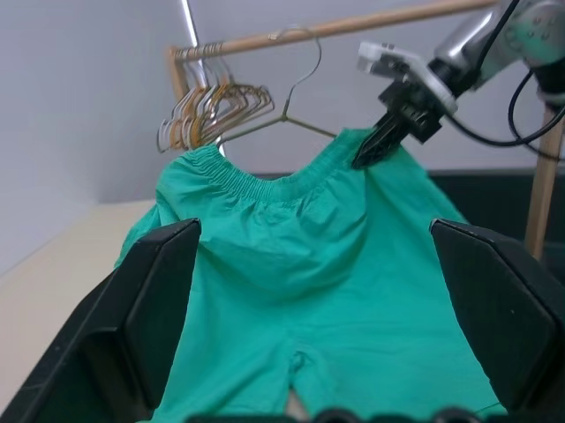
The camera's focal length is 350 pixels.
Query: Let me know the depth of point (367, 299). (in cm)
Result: 36.6
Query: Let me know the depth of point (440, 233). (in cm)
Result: 10.3
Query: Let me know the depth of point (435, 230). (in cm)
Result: 10.6
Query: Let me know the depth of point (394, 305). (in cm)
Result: 35.6
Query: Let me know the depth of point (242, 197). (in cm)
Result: 34.8
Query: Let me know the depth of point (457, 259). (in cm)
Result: 9.2
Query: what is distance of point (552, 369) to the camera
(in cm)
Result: 6.0
